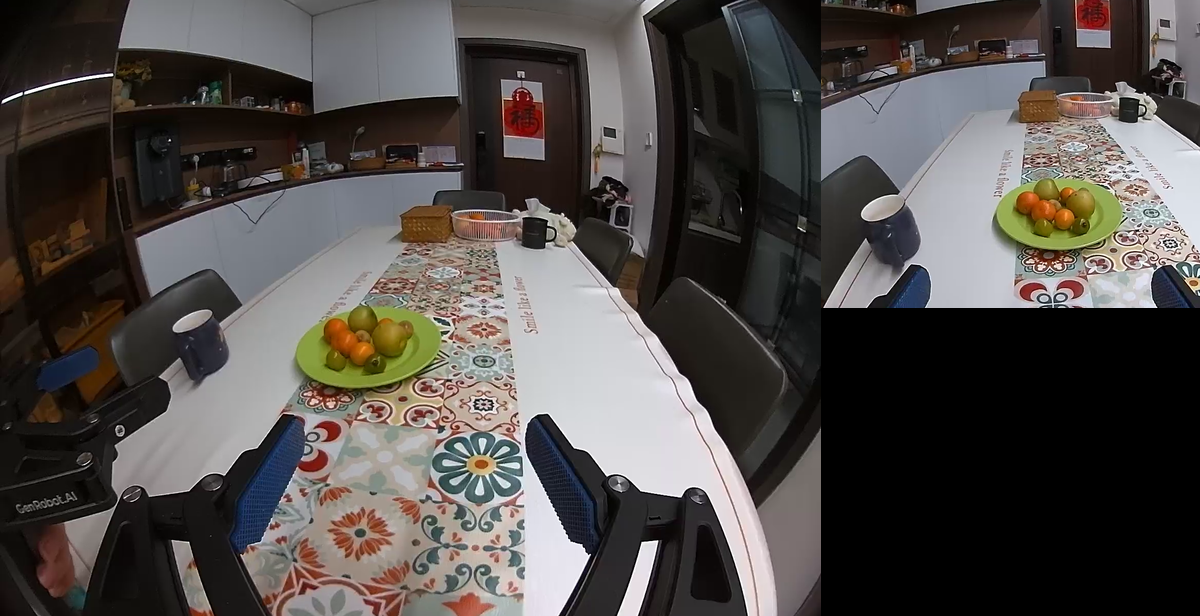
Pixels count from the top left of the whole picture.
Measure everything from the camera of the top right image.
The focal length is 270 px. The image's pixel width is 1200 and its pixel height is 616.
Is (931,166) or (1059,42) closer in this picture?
(931,166)

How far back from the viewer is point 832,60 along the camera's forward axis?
1.354 m

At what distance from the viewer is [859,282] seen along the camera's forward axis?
0.344 meters

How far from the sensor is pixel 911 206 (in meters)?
0.551

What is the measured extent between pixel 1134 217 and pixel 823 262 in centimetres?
57.1

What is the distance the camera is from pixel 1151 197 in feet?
1.612

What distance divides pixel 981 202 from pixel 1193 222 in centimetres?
41.6

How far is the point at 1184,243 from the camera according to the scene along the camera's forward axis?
0.348 metres

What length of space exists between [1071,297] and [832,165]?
105.1cm

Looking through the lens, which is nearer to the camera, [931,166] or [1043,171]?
[1043,171]

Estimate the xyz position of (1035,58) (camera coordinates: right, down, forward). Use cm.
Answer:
(18.6, -76.3, 204.0)

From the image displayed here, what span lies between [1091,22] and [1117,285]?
8.208 ft

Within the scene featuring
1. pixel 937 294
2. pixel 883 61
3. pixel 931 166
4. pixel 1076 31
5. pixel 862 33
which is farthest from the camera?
pixel 1076 31

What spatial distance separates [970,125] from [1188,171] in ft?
2.787

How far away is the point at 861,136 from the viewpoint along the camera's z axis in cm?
115.5

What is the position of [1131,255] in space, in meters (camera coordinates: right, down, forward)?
(0.178, 0.147, 0.348)

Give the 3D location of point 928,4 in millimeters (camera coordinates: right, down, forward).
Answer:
(-683, -1222, 1884)

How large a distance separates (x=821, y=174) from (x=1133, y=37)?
2.648 metres

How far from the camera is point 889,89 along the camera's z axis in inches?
55.16

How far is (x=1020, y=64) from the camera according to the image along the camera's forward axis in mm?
2038

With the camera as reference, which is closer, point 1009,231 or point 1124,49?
point 1009,231

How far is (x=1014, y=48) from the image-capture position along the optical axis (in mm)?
2215

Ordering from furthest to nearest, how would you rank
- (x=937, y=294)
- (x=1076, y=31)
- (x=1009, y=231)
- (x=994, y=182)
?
(x=1076, y=31)
(x=994, y=182)
(x=1009, y=231)
(x=937, y=294)
